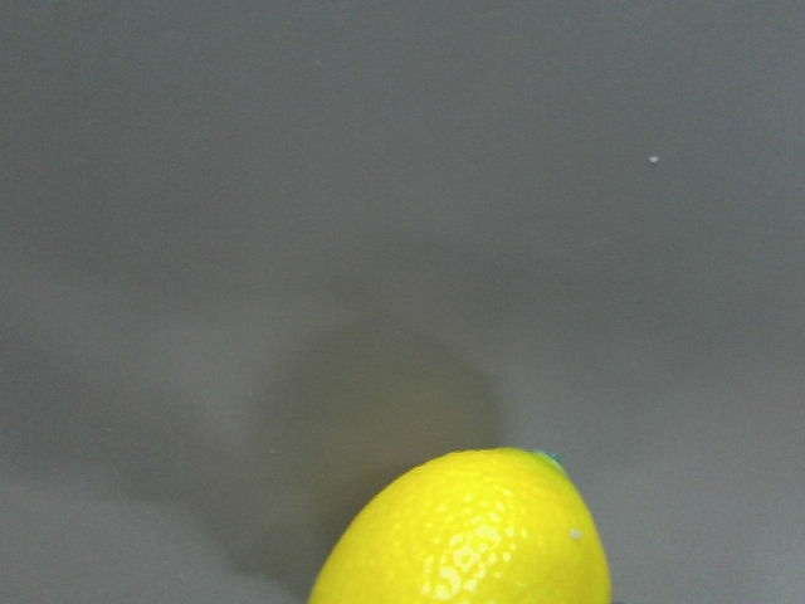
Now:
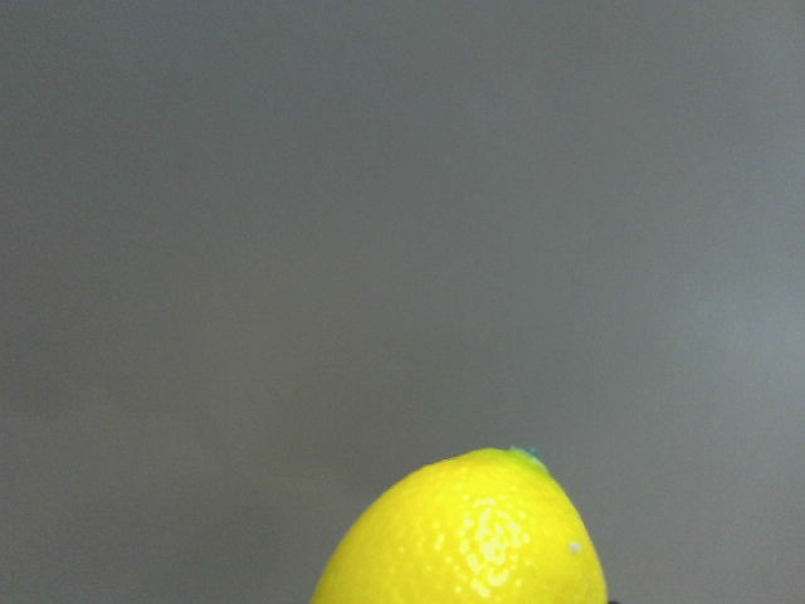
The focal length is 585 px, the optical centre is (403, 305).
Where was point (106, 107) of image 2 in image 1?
out of view
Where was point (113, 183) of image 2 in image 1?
out of view
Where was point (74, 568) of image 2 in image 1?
[195, 293]
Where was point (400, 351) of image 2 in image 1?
[519, 22]
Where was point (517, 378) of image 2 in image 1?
[688, 51]
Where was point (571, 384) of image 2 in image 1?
[768, 57]
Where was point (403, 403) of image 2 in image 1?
[535, 91]
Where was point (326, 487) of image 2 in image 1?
[458, 200]
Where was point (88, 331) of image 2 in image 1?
[138, 18]
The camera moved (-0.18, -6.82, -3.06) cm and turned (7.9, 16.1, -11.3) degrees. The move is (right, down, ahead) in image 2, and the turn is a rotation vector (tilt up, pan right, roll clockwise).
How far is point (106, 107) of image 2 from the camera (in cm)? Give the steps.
Match in image 1: out of view, so can't triangulate
Depth by eye ≈ 14.7 cm
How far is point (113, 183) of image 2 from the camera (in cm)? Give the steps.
Match in image 1: out of view, so can't triangulate
Depth by eye ≈ 15.0 cm
